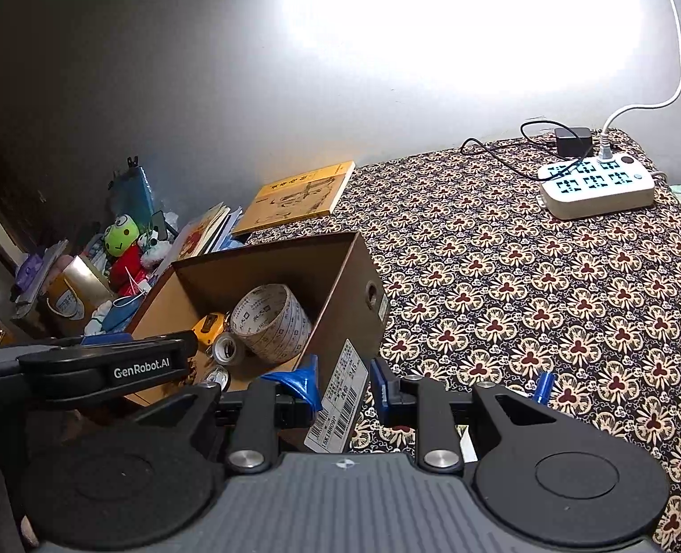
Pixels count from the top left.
(1) Of the blue pen near x=544, y=385 and point x=322, y=8, which sits deeper in the scene?
1: the blue pen near x=544, y=385 2: point x=322, y=8
Solution: 2
(2) Point x=552, y=107 or point x=536, y=353: which one is farther away from the camera?
1: point x=536, y=353 2: point x=552, y=107
Solution: 2
(3) What's the z-distance of point x=575, y=307 from the camera?
1: 0.08 meters 2: 0.14 meters 3: 0.27 meters
Solution: 3
(4) Work out which of point x=407, y=205 and point x=615, y=292 is closer to the camera.
1: point x=615, y=292 2: point x=407, y=205
Solution: 1
(5) Is it more than 0.1 meters from the camera to point x=339, y=316?
1: Yes 2: No
Solution: 1
(6) Using depth, how far is point x=615, y=292 from the blue pen near x=544, y=385?
1: 0.14 meters 2: 0.06 meters
Solution: 1
